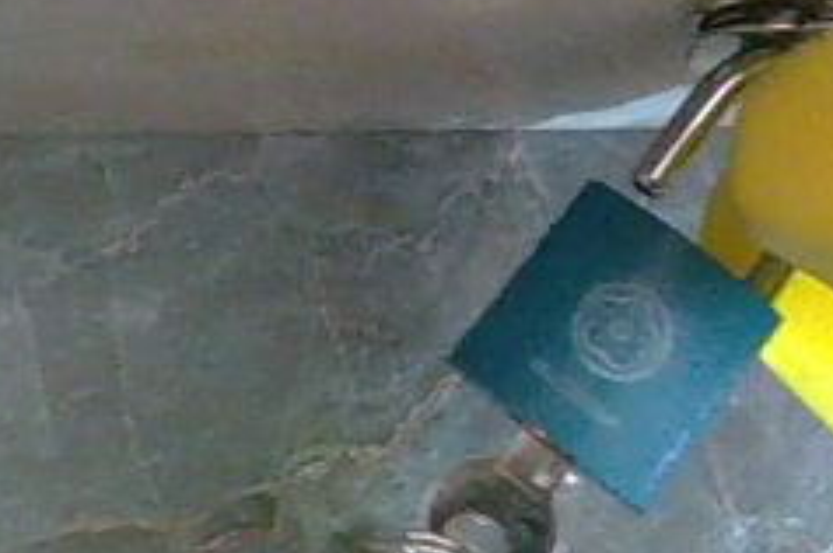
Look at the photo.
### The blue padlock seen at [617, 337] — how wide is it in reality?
Roughly 23 millimeters.

